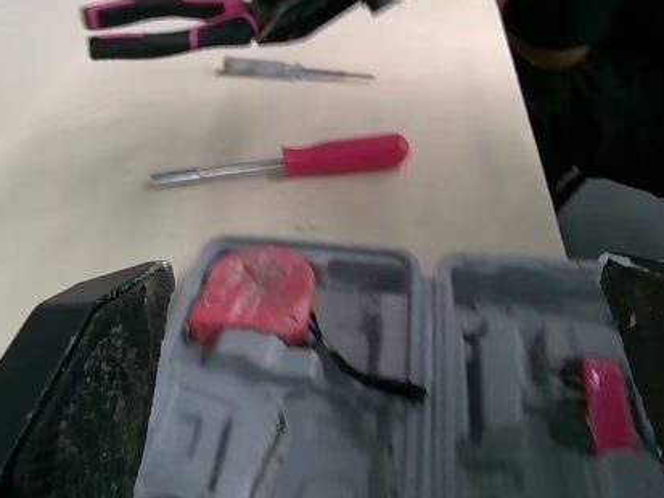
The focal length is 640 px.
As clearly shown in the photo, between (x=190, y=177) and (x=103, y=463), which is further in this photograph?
(x=190, y=177)

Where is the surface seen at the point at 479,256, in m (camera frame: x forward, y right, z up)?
(0.329, 0.078, -0.003)

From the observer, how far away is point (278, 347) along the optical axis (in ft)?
0.954

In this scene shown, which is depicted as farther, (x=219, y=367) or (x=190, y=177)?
(x=190, y=177)

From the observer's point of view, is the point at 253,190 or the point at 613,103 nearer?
the point at 253,190

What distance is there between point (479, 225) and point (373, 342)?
12.5 centimetres

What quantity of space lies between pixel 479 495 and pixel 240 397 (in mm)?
104

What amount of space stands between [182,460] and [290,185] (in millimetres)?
204

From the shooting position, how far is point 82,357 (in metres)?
0.068

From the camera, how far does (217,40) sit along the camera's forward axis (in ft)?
1.157

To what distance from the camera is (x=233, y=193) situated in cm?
40.3

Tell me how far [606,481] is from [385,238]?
0.573 feet

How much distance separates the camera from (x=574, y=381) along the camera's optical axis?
0.280 metres

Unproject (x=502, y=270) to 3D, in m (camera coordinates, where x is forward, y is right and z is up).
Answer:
(0.325, 0.089, -0.011)

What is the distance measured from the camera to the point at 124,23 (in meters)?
0.357

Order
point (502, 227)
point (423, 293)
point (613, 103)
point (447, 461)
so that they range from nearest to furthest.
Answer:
point (447, 461) → point (423, 293) → point (502, 227) → point (613, 103)

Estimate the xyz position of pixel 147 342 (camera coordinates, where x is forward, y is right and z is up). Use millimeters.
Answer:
(90, -26, -13)

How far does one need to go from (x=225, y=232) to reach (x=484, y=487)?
203mm

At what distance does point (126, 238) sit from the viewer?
36.8 centimetres

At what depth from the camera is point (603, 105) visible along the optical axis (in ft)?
2.777

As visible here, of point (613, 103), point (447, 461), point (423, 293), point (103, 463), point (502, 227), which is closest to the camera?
point (103, 463)

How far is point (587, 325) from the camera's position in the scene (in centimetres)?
30.3
